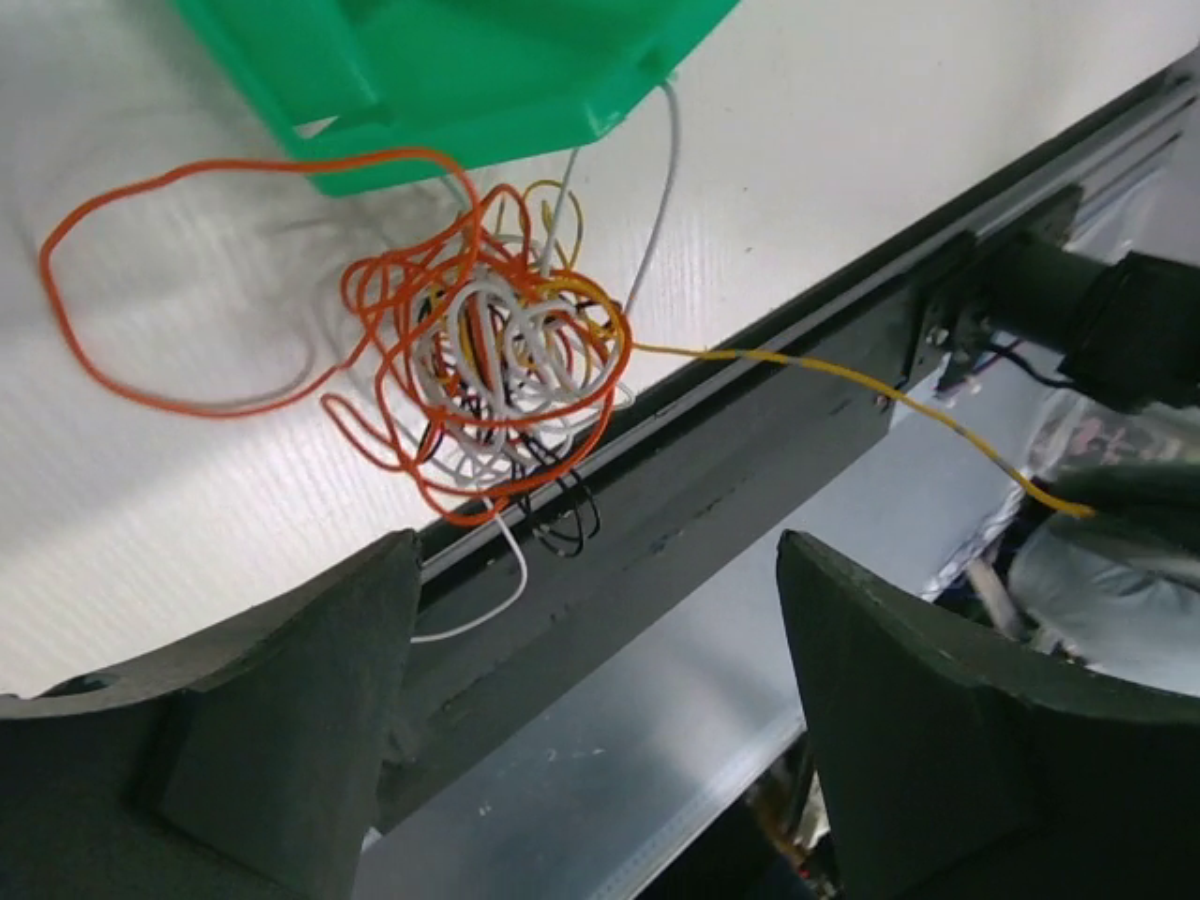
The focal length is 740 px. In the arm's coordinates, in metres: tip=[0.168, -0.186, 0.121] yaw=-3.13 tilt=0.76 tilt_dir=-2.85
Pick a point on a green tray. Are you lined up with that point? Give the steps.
Green tray: pixel (484, 83)
Spot straight below the gripper: (343, 340)
Error right in the image ≈ 0.020 m
Error up in the image ≈ 0.074 m
Image right, in the arm's axes = (cos(yaw), sin(yaw)) = (cos(-3.13), sin(-3.13)) = (-1.000, -0.012)
Image up, in the arm's axes = (-sin(yaw), cos(yaw)) = (0.012, -1.000)
Move = error right × image right + error up × image up = 0.020 × (-1.000, -0.012) + 0.074 × (0.012, -1.000) = (-0.019, -0.074) m
New position = tip + move = (0.168, -0.186) + (-0.019, -0.074) = (0.149, -0.260) m
Distance to move = √((-0.019)² + (-0.074)²) = 0.076 m
Lined up (within 0.02 m)? 0.076 ≥ 0.02, so no
